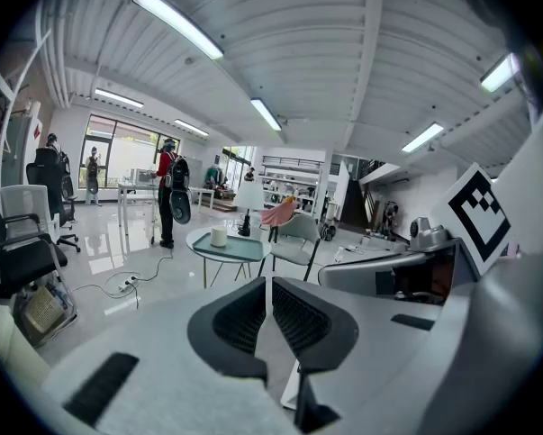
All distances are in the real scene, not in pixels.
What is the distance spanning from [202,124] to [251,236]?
14.691 feet

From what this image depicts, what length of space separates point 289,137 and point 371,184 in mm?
4642

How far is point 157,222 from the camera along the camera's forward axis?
2363 mm

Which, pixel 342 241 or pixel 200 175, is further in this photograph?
pixel 200 175

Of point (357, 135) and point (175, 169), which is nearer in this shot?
point (175, 169)

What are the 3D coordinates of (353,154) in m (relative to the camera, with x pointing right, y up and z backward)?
(2.481, 1.882, -3.535)

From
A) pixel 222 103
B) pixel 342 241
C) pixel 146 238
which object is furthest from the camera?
pixel 342 241

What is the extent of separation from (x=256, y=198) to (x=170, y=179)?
1309mm

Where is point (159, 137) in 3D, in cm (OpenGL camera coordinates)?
(-391.4, 279.4, -351.3)

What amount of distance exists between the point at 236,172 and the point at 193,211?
2547 mm

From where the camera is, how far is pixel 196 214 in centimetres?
351.5

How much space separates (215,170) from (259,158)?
6.178ft

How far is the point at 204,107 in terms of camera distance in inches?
104.46

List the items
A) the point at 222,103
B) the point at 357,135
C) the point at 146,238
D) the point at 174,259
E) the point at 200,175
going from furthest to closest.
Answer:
the point at 200,175
the point at 357,135
the point at 222,103
the point at 146,238
the point at 174,259

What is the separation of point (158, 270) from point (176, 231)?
1.27 m

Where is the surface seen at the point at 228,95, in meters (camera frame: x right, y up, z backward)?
(-0.889, 2.547, -2.161)

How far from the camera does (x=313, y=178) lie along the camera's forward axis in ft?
13.19

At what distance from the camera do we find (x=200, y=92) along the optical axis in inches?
79.83

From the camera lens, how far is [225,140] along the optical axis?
183.77 inches

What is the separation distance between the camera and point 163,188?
1.52 metres

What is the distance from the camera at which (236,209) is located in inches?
197.46

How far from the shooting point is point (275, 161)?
194.67 inches

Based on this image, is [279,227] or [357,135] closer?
[279,227]
